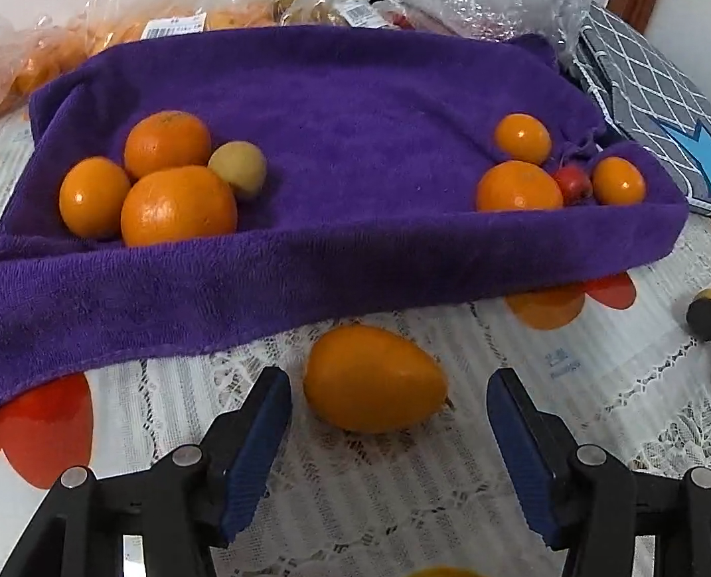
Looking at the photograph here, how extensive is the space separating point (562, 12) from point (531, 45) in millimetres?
60

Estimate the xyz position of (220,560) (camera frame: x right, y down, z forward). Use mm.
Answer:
(-40, 76, 92)

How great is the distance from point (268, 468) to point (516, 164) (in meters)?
0.156

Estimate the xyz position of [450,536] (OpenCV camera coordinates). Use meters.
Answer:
(0.027, 0.075, 0.104)

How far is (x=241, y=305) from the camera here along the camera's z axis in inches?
4.92

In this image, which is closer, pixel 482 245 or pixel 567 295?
pixel 482 245

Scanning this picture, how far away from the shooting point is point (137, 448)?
0.108 metres

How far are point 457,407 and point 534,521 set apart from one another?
0.220 ft

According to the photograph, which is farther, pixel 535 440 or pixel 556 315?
pixel 556 315

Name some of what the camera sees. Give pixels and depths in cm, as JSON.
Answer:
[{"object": "oval orange fruit", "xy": [374, 379], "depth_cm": 10.8}, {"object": "small red fruit", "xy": [573, 184], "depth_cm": 17.8}, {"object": "purple towel", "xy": [330, 130], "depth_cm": 21.5}, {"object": "small yellow-green fruit", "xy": [238, 170], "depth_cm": 15.6}]

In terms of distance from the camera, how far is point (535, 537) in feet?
0.339

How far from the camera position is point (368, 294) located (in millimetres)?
138

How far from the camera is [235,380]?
0.129 meters

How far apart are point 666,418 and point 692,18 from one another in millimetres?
637

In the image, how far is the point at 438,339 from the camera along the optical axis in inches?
5.80

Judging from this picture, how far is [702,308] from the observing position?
0.143 m

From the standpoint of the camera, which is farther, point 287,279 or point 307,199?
point 307,199

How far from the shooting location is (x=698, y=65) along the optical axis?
37.9 centimetres
